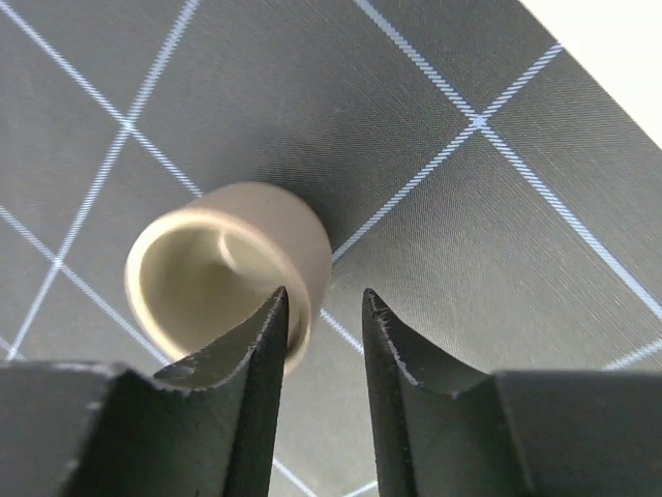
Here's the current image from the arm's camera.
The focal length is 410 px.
Input: Looking at this photo, what's the depth of the spot at [357, 288], in centimetres? Answer in a sentence.
Output: It's about 18.1cm away.
Input: Tell me the distance from the viewpoint to the spot at [636, 139]. [centimetres] Answer in a sentence.
Output: It's about 13.1cm away.
Input: How far does the spot at [357, 288] sit from the spot at [455, 230], in centimetres? Tell me briefly.
Output: Straight line: 5.0cm.
Input: Which is further off, the spot at [95, 169] or the spot at [455, 230]? Answer in a sentence.
Output: The more distant is the spot at [95, 169].
Input: how far away is the spot at [527, 59] from the camera in this shot
[centimetres] Tell me briefly.
Output: 13.1cm from the camera.
Input: From the camera's viewpoint, is the spot at [70, 235] closer in than the spot at [536, 152]?
Output: No
